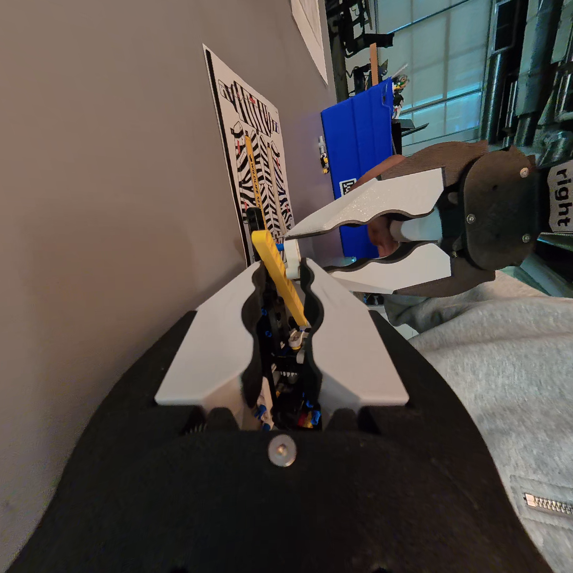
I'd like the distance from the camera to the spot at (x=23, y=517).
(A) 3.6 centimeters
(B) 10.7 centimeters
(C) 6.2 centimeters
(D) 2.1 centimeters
(C)
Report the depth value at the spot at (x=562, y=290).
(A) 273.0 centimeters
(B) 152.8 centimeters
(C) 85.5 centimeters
(A)
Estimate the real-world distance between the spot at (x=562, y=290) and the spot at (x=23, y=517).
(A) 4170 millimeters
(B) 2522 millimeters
(A)
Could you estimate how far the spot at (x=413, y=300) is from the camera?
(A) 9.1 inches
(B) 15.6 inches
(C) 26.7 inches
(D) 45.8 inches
(B)
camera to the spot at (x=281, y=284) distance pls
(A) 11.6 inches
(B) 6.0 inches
(B)
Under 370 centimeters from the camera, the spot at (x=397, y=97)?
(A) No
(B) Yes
(B)
